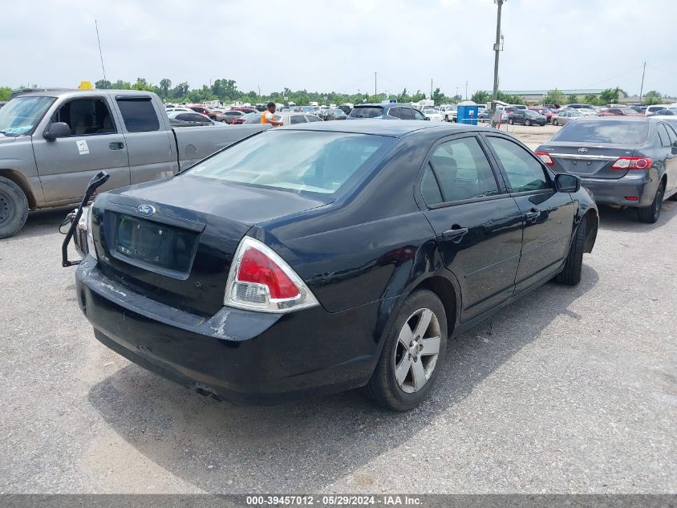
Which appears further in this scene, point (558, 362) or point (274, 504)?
point (558, 362)

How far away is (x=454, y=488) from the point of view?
265cm

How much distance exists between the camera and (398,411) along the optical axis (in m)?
3.21

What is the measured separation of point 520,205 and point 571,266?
1653mm

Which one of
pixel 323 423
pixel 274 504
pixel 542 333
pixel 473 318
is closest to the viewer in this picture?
pixel 274 504

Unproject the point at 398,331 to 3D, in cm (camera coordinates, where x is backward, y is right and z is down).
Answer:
(-302, 32, 42)

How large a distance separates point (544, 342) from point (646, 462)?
1.49 metres

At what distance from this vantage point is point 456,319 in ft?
11.7

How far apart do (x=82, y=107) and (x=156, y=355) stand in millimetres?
6143

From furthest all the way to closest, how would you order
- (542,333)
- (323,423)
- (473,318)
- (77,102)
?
(77,102)
(542,333)
(473,318)
(323,423)

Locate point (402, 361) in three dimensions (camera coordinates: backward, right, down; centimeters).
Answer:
(-315, 36, 61)

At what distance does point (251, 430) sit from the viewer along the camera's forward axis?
10.1 ft

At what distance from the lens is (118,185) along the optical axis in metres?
7.86

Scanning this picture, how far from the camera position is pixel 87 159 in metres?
7.58

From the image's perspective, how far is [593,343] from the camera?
428cm

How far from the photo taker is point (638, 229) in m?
8.31

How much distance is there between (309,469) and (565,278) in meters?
3.72

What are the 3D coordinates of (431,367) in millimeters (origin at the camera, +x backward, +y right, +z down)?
(-3372, 558, 686)

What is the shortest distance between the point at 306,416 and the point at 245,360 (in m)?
0.93

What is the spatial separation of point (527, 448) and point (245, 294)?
171cm

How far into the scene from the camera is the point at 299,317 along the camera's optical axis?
2537 millimetres

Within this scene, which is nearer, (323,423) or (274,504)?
(274,504)

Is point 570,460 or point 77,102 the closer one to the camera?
point 570,460
